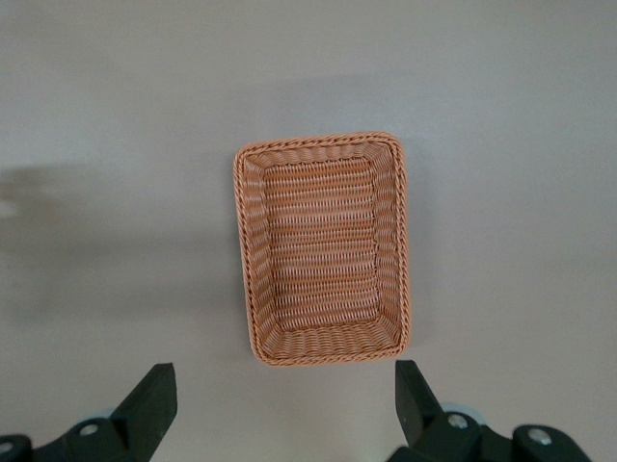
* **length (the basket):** 33.8 cm
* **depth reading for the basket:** 53.3 cm
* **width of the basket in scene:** 24.1 cm
